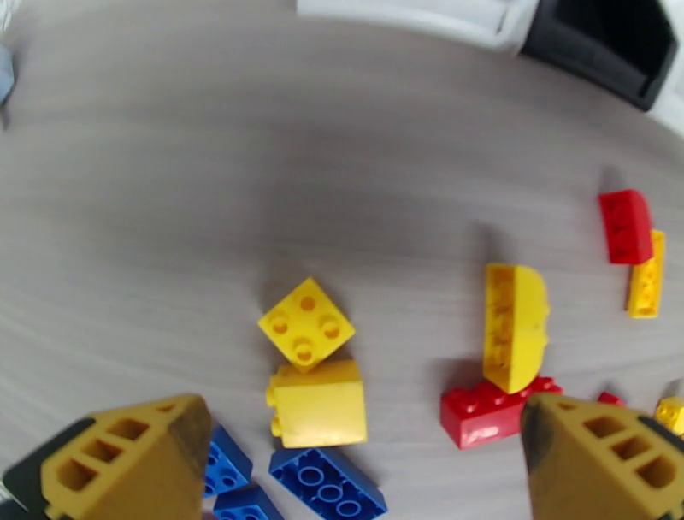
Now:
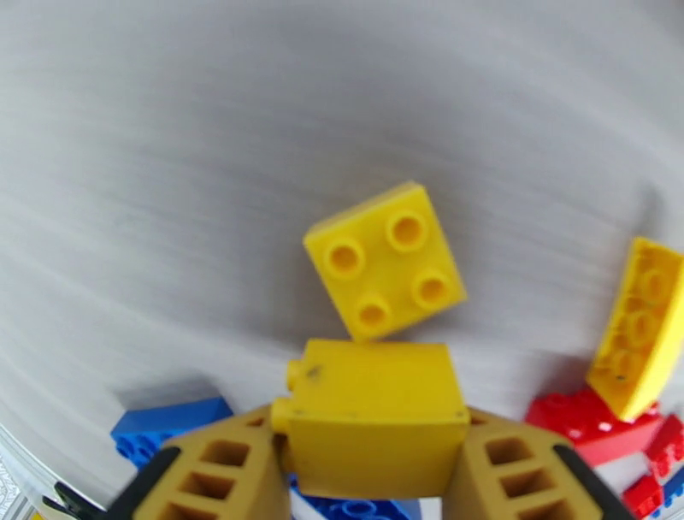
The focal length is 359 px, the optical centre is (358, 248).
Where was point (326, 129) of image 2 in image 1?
[258, 254]
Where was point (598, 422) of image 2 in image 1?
[494, 400]
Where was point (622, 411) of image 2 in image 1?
[508, 388]
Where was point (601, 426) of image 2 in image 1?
[496, 401]
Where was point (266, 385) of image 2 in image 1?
[256, 417]
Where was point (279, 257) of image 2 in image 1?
[247, 333]
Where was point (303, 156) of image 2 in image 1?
[249, 272]
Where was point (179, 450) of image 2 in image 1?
on the gripper
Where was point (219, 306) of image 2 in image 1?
[217, 370]
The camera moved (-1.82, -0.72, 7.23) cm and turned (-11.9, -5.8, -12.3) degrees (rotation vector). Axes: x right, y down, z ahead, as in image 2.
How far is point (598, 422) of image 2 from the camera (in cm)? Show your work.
Match in image 1: (494, 400)
Lens distortion: too large to triangulate
Estimated depth ≈ 9.7 cm
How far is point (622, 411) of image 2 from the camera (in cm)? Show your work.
Match in image 1: (508, 388)
Lens distortion: too large to triangulate
Estimated depth ≈ 9.1 cm
